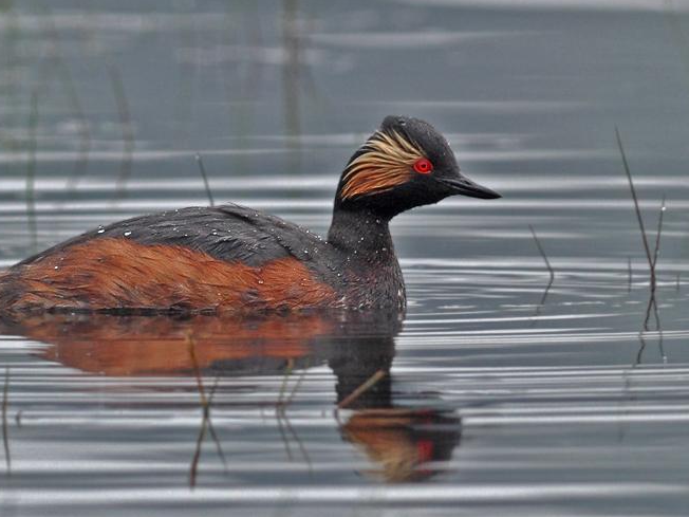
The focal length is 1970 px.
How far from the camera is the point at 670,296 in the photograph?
10590 mm

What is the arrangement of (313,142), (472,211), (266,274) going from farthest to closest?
(313,142) > (472,211) > (266,274)

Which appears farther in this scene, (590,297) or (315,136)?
(315,136)

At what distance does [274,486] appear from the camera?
22.6 feet

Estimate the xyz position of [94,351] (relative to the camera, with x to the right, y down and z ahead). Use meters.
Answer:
(-1.16, 0.43, 9.21)

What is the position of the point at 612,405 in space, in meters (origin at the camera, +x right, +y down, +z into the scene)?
(1.09, 0.60, 8.05)

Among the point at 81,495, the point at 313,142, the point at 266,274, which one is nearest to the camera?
the point at 81,495

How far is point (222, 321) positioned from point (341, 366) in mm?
1265

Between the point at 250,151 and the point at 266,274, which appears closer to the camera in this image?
the point at 266,274

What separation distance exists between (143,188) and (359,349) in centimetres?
474

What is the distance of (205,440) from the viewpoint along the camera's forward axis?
7403 millimetres

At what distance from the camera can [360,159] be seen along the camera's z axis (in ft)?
35.1

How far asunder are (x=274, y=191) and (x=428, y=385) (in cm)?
543

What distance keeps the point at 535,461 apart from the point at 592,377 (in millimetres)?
1386

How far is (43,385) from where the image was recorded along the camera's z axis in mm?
8349

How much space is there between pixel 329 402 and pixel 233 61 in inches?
480

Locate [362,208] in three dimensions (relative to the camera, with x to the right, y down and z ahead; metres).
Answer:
(0.10, -0.27, 10.92)

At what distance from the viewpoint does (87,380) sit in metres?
8.47

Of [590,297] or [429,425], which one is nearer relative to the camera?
[429,425]

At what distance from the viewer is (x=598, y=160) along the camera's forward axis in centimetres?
1515

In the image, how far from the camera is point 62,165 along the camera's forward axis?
14793 mm

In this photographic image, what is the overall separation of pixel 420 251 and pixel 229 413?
14.9 ft

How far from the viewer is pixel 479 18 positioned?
76.8 ft
